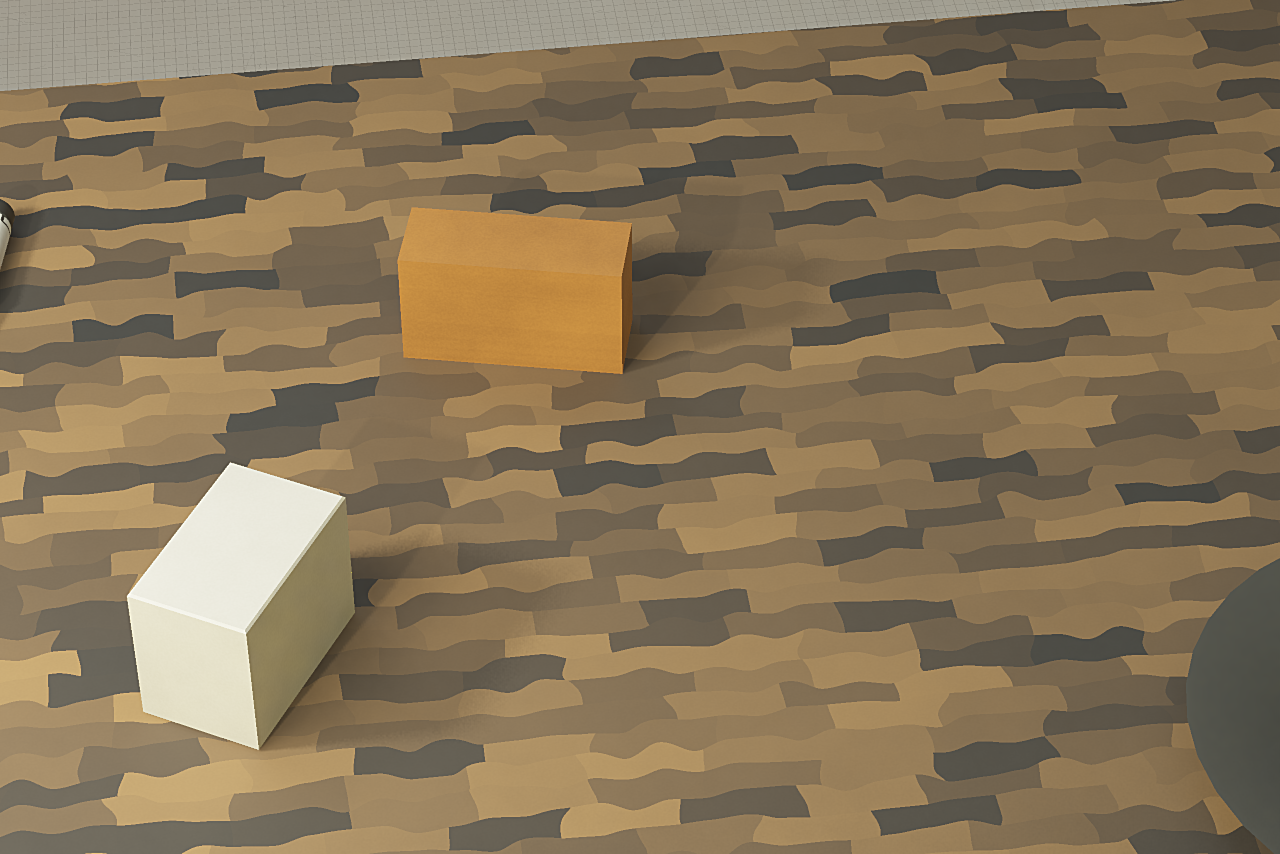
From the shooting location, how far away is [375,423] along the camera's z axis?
49.05 inches

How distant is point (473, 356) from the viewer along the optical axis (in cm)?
126.9

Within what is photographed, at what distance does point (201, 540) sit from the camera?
3.680 feet

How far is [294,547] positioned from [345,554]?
1.38 inches

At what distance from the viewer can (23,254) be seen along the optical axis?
131.8cm

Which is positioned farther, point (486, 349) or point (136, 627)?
point (486, 349)

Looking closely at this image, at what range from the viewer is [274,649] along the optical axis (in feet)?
3.661

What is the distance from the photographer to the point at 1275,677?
3.733ft

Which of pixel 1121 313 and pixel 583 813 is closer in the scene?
pixel 583 813

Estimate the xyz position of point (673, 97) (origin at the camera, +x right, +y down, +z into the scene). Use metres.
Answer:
(0.013, -0.132, 1.392)

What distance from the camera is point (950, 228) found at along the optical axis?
132.9 cm

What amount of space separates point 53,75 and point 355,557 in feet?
4.700

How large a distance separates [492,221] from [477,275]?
0.087 feet

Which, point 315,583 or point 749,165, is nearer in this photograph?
point 315,583

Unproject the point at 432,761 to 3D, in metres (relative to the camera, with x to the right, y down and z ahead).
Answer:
(-0.067, 0.108, 1.123)

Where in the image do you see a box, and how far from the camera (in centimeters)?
[242, 605], 109.9 centimeters

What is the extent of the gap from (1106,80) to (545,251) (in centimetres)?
28.1

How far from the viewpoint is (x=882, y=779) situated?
43.98 inches
